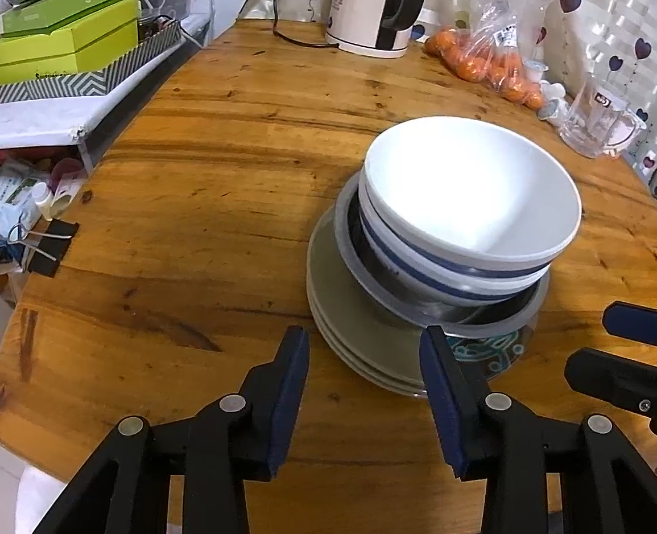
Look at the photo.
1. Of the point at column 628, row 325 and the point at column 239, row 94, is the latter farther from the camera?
yes
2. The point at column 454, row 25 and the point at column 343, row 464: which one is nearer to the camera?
the point at column 343, row 464
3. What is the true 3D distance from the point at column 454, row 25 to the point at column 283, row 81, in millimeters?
423mm
